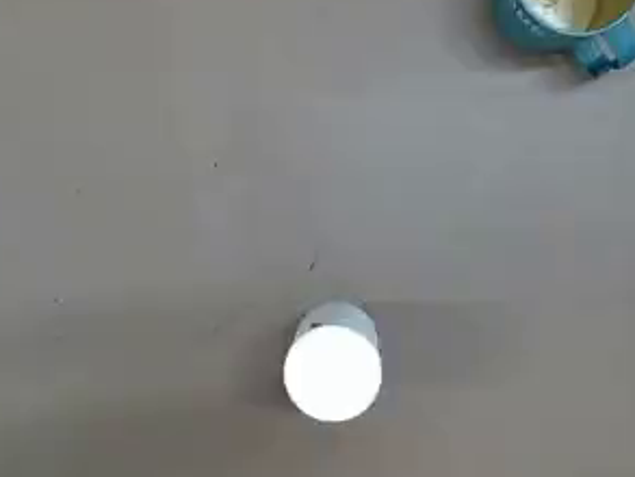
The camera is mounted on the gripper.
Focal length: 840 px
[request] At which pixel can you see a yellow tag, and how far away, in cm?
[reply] The camera can't see the yellow tag from here.
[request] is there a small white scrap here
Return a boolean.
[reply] false
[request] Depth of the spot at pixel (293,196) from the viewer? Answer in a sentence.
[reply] The depth is 59.8 cm.
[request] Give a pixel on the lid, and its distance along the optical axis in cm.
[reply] (332,367), 49.2 cm
